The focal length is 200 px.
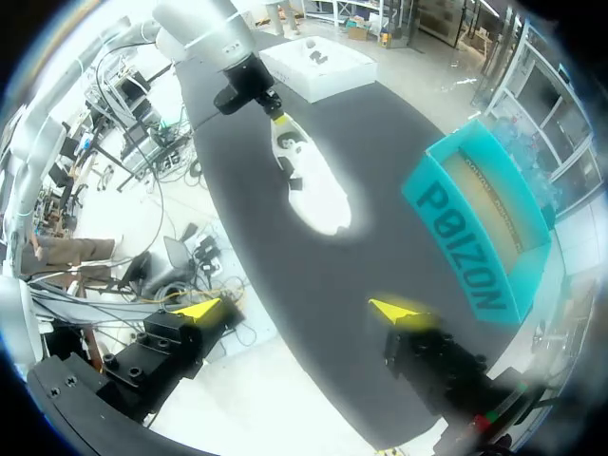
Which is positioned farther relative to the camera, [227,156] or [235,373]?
[235,373]

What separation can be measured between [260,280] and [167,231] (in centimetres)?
137.2

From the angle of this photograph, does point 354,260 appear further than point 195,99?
No

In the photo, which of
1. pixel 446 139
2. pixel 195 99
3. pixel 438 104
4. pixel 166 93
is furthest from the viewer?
pixel 166 93

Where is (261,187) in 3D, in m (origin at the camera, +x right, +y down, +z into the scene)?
(-0.088, -0.105, 0.481)

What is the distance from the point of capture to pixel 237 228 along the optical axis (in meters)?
0.460

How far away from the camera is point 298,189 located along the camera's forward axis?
0.378 meters

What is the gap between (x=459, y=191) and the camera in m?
0.256

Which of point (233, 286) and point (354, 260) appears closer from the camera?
point (354, 260)

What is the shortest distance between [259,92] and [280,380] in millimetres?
1350

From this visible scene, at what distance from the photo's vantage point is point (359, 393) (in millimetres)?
316

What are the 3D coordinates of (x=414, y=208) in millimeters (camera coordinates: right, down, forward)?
(274, -51, 410)

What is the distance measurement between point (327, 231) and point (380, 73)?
2.100ft

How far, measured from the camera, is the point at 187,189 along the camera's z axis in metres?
1.467

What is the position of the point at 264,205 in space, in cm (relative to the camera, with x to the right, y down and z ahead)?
(-7.7, -5.8, 46.6)

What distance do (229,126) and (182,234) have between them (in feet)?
3.543

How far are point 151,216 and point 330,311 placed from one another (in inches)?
69.93

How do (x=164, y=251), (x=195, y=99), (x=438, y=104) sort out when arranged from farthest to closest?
1. (x=164, y=251)
2. (x=195, y=99)
3. (x=438, y=104)

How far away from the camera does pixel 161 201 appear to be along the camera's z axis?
4.861 feet

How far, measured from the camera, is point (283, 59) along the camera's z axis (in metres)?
0.542

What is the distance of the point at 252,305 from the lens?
3.416 ft

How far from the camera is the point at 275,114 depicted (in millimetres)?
350

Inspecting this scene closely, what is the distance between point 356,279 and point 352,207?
0.520 ft
